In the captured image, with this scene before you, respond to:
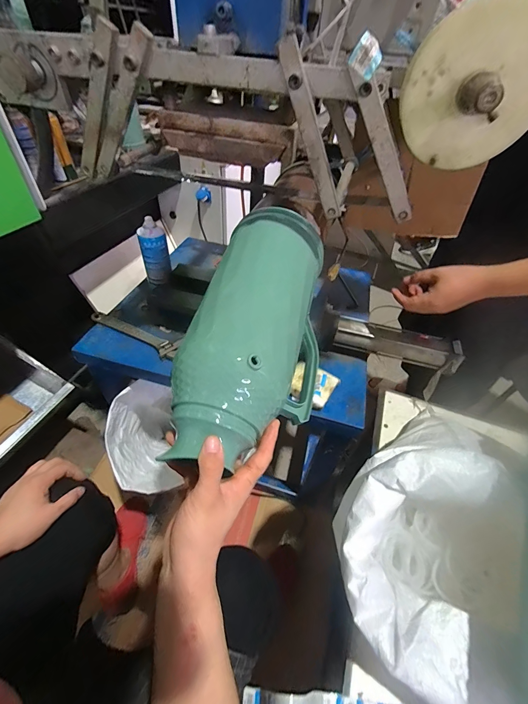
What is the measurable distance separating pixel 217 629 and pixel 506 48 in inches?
24.03

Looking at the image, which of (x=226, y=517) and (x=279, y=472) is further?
(x=279, y=472)

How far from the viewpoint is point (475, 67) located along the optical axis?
0.30 meters

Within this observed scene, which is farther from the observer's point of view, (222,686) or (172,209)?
(172,209)

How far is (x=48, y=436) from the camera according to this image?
3.980 feet

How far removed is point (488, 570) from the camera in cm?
40.4

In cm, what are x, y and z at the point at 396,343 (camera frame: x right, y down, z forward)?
(28.9, -1.9, 65.2)

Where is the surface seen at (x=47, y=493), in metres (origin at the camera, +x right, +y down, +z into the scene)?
(-0.332, 0.217, 0.458)

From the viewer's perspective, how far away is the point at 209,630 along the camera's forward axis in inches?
10.32

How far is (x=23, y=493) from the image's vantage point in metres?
0.45

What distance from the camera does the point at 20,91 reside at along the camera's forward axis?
1.195ft

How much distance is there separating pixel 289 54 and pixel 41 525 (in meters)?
0.67

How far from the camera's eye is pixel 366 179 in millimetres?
551

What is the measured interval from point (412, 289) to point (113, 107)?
1.840 ft

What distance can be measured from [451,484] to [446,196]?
1.574 ft

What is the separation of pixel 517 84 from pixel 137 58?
0.40 metres

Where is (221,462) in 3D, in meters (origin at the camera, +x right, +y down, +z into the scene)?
(-0.040, 0.104, 0.280)

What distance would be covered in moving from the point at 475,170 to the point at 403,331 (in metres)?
0.32

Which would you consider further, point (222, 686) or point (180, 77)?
point (180, 77)

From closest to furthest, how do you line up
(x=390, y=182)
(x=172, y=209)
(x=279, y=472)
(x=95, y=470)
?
(x=390, y=182) → (x=95, y=470) → (x=279, y=472) → (x=172, y=209)

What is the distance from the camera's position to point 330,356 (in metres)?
0.71

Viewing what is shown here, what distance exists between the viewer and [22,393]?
3.276 ft

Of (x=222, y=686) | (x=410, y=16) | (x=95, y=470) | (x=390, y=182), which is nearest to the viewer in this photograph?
(x=222, y=686)
